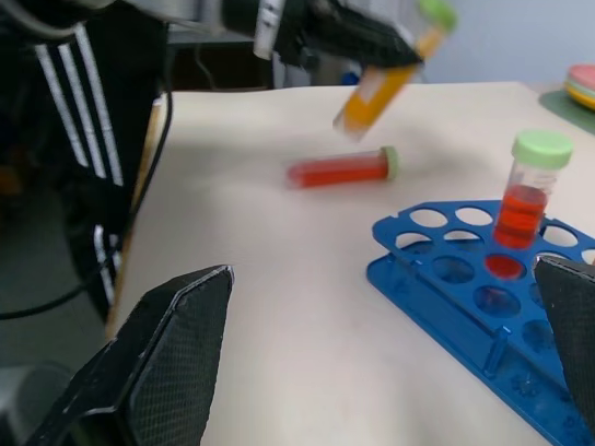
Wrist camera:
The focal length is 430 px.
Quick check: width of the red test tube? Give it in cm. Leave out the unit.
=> 3
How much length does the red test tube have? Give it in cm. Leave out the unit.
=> 11
